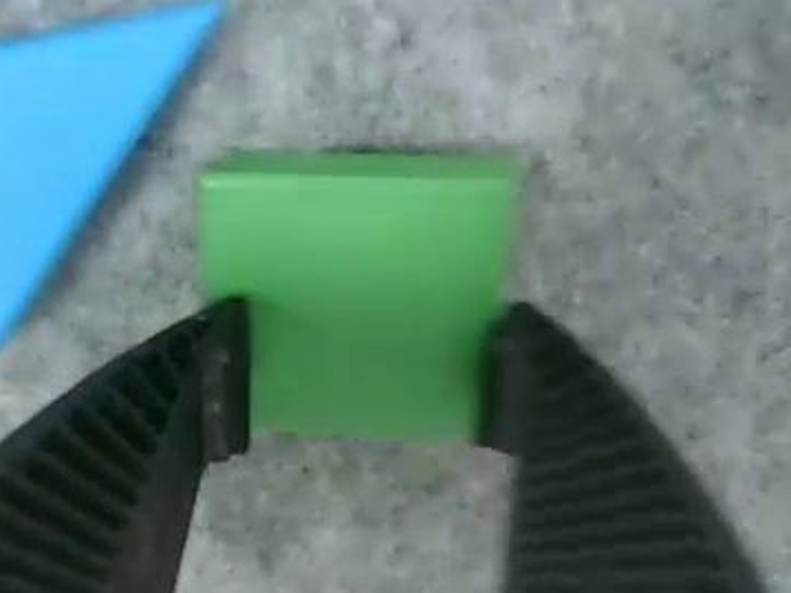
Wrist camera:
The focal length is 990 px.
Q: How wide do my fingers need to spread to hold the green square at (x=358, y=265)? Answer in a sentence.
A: That'd be about 35 mm.
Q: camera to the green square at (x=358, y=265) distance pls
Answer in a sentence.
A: The depth is 112 mm.
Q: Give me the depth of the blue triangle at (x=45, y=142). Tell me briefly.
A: 105 mm, roughly.
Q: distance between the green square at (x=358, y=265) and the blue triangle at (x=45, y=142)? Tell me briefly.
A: approx 37 mm
